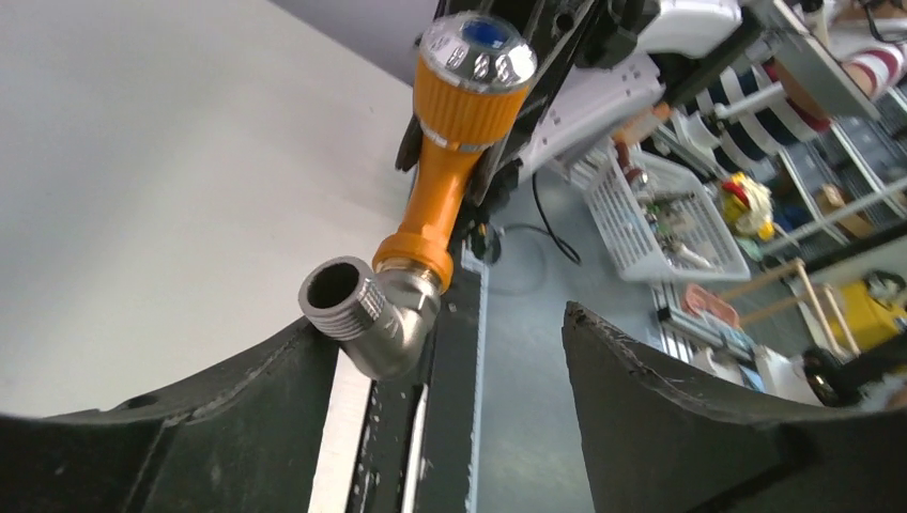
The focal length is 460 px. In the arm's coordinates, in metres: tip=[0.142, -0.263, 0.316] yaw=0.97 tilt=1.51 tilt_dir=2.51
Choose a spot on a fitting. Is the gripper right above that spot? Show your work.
Fitting: pixel (369, 309)
Going straight down, the gripper lands at: (245, 472)
Offset right in the picture ≈ -0.032 m (measured parallel to the ground, though from here the point appears right of the landing spot)
Offset up in the picture ≈ -0.013 m (measured parallel to the ground, though from here the point appears above the landing spot)
Picture right, in the arm's axes = (cos(yaw), sin(yaw)) = (cos(0.97), sin(0.97)) = (0.565, 0.825)
Picture up, in the arm's axes = (-sin(yaw), cos(yaw)) = (-0.825, 0.565)
Move = offset right × picture right + offset up × picture up = -0.032 × (0.565, 0.825) + (-0.013) × (-0.825, 0.565) = (-0.007, -0.034) m
New position = tip + move = (0.142, -0.263) + (-0.007, -0.034) = (0.135, -0.297) m
Length of the move = √((-0.007)² + (-0.034)²) = 0.035 m
Lined up (within 0.02 m)? 0.035 ≥ 0.02, so no
